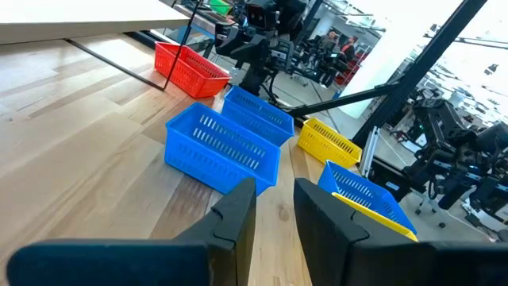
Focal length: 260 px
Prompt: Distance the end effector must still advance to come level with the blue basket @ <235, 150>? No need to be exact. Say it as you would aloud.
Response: thirty centimetres

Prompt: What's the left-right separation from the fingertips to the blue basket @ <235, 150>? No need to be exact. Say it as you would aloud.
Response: five centimetres left

